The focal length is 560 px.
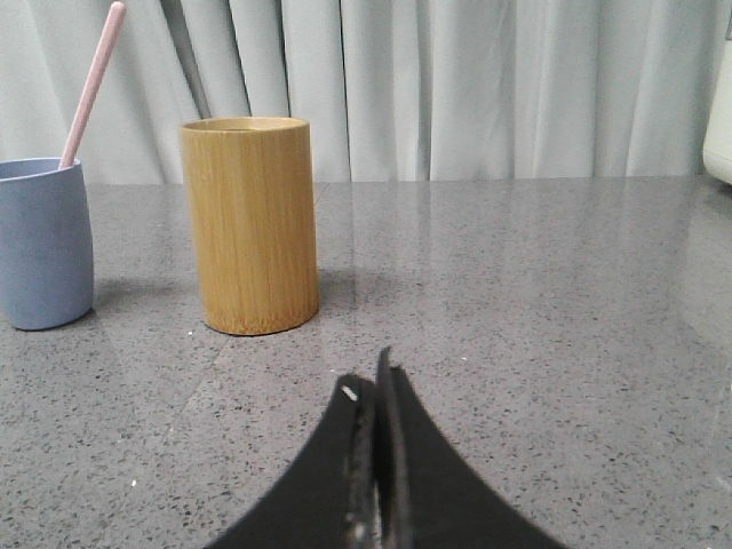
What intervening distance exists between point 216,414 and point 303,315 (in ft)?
0.34

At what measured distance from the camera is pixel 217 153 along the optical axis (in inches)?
12.69

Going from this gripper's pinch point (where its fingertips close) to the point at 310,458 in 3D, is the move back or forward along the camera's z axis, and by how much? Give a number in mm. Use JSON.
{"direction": "back", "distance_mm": 35}

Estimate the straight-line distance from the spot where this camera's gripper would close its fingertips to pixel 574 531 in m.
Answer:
0.14

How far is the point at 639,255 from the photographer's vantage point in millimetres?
476

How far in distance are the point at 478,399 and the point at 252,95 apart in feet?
1.90

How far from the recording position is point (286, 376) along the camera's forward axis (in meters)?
0.32

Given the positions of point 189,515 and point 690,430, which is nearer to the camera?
point 189,515

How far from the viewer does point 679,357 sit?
1.058 ft

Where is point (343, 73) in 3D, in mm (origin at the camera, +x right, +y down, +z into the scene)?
(-24, -242, 729)

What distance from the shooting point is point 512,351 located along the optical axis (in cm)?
33.4

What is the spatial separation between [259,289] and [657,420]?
228 mm

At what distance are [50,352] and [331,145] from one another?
48.5 cm

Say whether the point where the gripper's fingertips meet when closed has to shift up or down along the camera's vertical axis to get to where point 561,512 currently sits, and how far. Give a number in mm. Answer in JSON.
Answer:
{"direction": "down", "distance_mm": 65}

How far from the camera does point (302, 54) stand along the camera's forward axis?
72.1cm

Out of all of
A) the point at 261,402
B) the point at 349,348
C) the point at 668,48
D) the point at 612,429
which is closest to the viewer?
the point at 612,429

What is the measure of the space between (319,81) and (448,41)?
16.9 cm

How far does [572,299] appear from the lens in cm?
40.0

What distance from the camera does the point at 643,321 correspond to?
36.3cm

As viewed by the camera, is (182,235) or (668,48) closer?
(182,235)

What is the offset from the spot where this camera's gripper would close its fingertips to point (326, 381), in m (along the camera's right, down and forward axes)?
(-0.023, 0.035, 0.196)

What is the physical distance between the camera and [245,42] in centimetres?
72.4

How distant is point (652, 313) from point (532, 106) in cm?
41.7

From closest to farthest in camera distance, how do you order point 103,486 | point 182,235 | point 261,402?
point 103,486 → point 261,402 → point 182,235

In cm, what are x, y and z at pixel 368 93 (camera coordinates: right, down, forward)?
(0.8, -21.8, 73.3)

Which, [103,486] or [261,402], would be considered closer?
[103,486]

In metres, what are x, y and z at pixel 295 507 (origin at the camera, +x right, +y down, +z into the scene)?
(-0.008, 0.030, 0.069)
